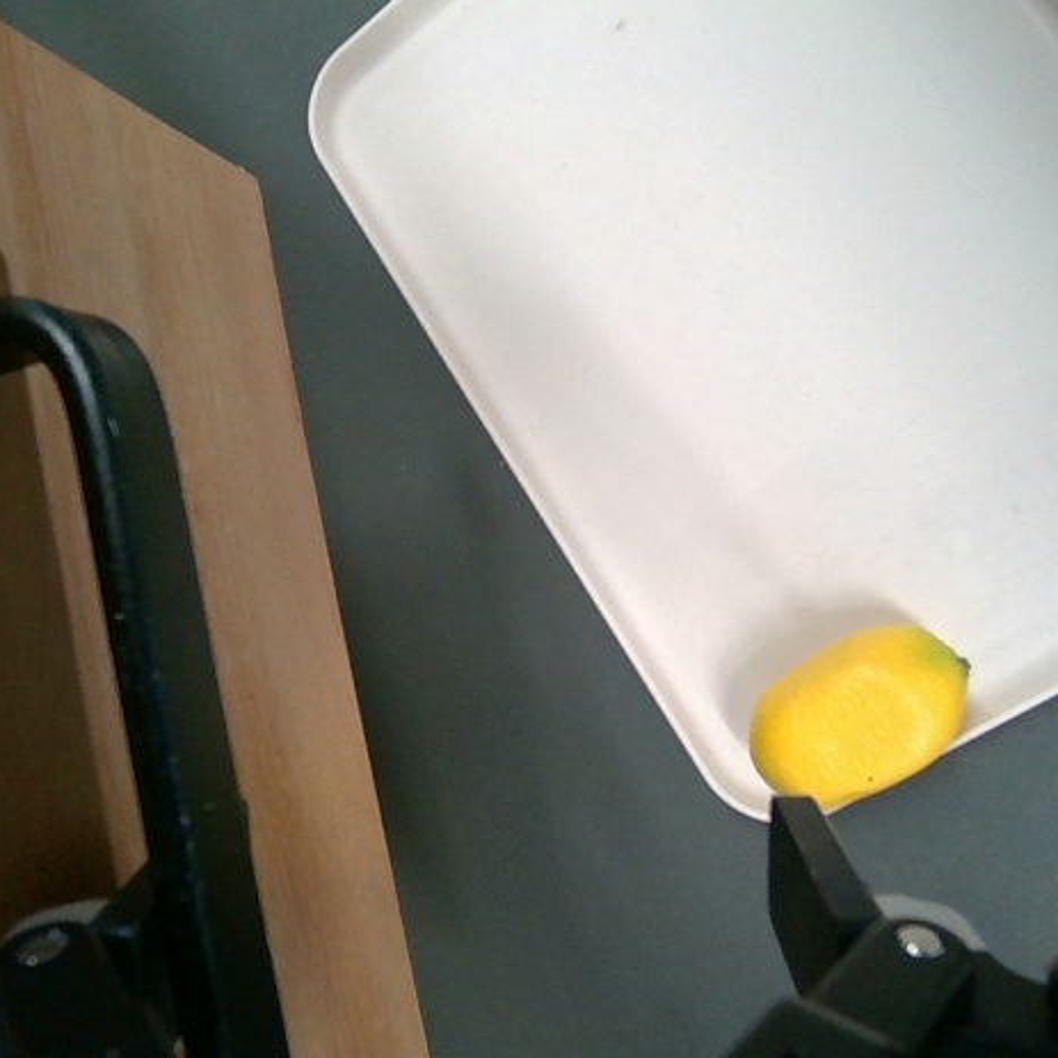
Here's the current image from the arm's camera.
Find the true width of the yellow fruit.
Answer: 2.0 inches
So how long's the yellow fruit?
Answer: 3.2 inches
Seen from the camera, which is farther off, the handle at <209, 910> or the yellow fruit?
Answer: The yellow fruit
